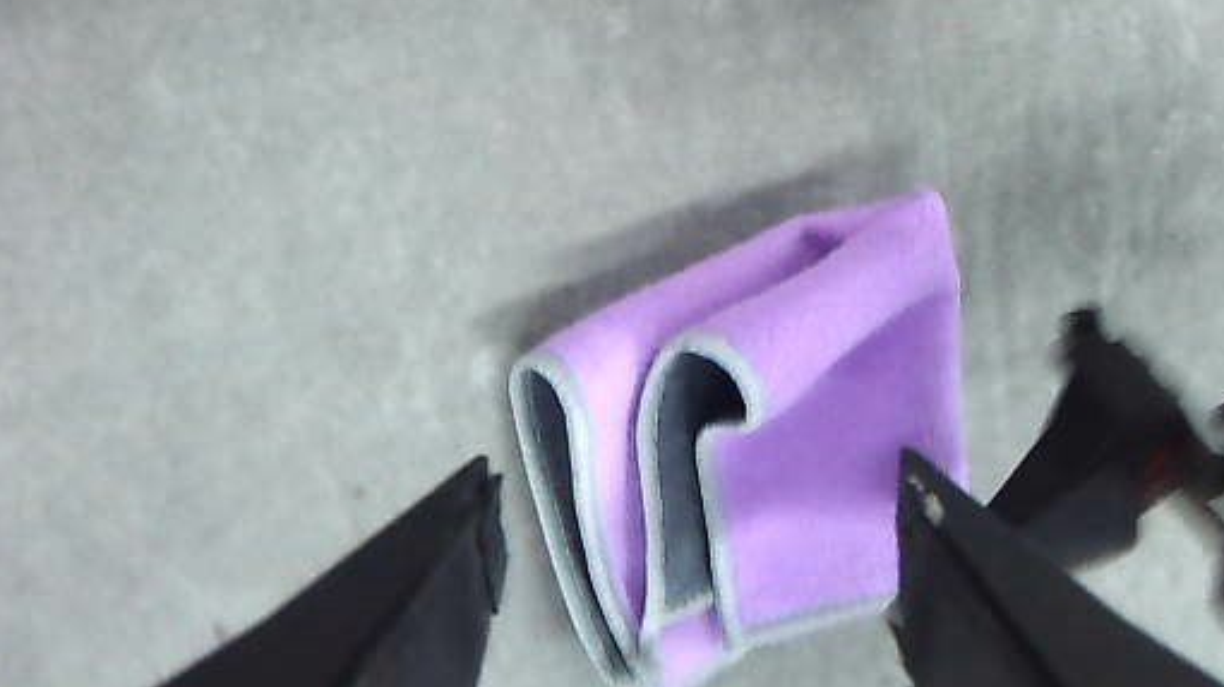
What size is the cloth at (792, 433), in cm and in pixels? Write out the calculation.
Physical size ≈ 13.6 cm
Edges: (551, 548), (959, 355)
Size in the image = √((959 − 551)² + (548 − 355)²) = 451 px
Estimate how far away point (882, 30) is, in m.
0.35
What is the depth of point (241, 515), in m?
0.26
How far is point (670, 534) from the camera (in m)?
0.30
